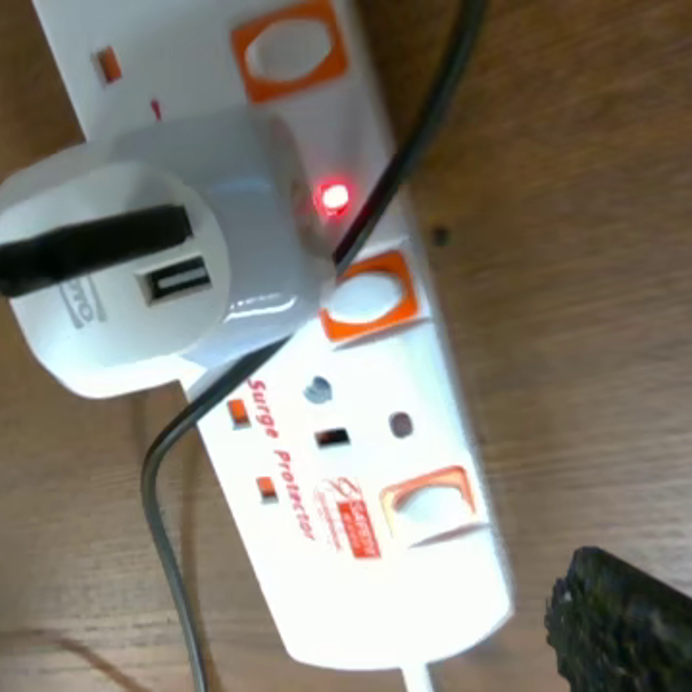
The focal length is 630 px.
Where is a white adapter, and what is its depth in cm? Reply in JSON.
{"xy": [166, 316], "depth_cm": 11.7}
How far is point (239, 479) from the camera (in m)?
0.17
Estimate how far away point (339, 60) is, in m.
0.13
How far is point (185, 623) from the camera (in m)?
0.22
